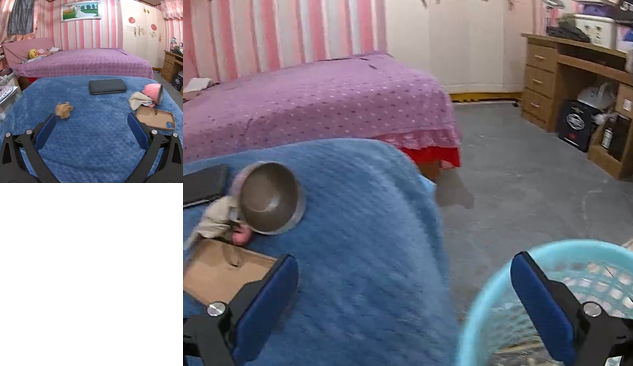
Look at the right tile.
What's the distance to point (x=190, y=107) from the camera position? Reply in plain English.
4.0 feet.

What's the camera's distance to point (x=461, y=216)? Reply in plain English.
Close to 3.5 feet.

how far away is point (x=364, y=44) from the camera in this shot
Reply in plain English.
Close to 8.3 feet.

Say which is nearer to the lens: point (x=306, y=82) or point (x=418, y=100). Reply in plain English.
Point (x=418, y=100) is nearer.

